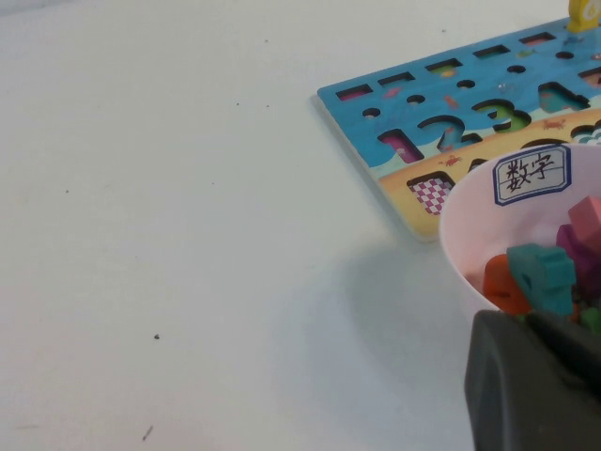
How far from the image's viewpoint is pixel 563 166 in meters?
0.295

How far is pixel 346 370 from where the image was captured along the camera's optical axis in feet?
0.907

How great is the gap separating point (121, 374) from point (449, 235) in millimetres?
178

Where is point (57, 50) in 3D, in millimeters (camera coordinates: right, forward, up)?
(-243, 573, 180)

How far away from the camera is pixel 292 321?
0.303 m

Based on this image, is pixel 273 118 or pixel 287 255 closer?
pixel 287 255

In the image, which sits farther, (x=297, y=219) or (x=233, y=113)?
(x=233, y=113)

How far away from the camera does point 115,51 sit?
0.559m

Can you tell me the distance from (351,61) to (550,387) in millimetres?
453

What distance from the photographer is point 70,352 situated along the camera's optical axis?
0.308 meters

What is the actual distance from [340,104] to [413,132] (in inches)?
2.78

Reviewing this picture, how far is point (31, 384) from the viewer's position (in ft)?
0.971

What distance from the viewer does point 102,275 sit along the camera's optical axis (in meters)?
0.348

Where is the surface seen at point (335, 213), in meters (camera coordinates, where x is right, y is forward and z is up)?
(0.021, 0.361, 0.011)

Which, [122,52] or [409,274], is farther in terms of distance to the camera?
[122,52]

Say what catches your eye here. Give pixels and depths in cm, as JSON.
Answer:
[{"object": "pink bowl", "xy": [460, 235], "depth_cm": 28.5}]

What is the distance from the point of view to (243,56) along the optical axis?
0.527m

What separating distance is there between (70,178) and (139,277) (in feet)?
0.411
